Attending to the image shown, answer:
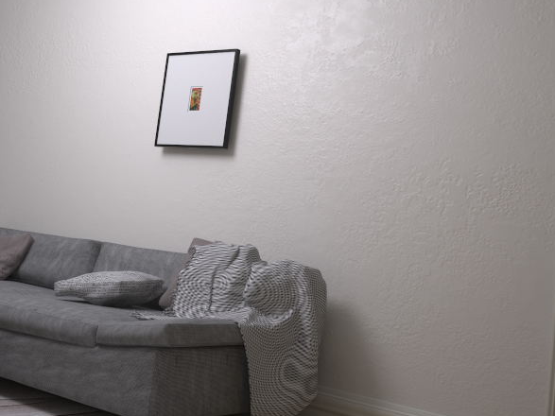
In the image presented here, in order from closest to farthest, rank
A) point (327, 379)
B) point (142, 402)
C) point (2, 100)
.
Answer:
1. point (142, 402)
2. point (327, 379)
3. point (2, 100)

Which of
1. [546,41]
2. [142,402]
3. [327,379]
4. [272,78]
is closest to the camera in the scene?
[142,402]

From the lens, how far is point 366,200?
414 centimetres

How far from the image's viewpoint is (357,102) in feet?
13.9

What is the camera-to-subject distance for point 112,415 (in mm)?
3820

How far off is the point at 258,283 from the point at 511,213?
1182mm

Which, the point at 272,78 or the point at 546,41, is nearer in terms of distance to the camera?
the point at 546,41

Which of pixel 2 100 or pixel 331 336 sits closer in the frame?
pixel 331 336

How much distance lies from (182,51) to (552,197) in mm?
2518

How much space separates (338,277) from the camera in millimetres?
4202

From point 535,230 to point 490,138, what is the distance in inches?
18.5

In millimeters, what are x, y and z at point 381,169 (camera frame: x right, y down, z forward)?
(513, -189, 4109)

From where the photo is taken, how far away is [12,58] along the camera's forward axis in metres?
6.24

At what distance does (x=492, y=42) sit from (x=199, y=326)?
1.84m

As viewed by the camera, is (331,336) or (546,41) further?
(331,336)

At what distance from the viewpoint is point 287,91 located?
454 cm

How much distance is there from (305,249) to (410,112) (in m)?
0.90

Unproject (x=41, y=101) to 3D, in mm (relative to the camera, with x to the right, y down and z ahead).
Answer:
(-1671, -755, 5951)

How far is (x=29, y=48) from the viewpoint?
6.12 metres

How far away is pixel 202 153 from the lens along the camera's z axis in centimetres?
489

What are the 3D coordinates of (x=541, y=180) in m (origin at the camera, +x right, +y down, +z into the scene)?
(1.14, -0.12, 3.59)

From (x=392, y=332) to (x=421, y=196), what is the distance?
655mm

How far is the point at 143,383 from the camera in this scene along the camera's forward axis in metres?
3.33
